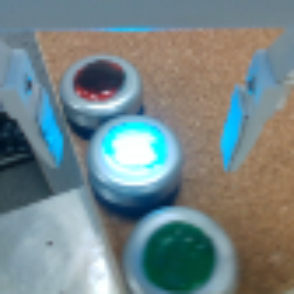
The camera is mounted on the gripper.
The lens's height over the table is 249 mm.
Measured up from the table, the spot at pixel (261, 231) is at 0 mm.
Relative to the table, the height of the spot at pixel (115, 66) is 42 mm.
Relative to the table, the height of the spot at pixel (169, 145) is 39 mm.
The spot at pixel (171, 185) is 26 mm above the table.
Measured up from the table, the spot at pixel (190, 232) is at 39 mm.
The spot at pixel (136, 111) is 21 mm above the table.
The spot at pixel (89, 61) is 42 mm above the table.
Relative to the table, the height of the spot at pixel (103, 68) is 43 mm.
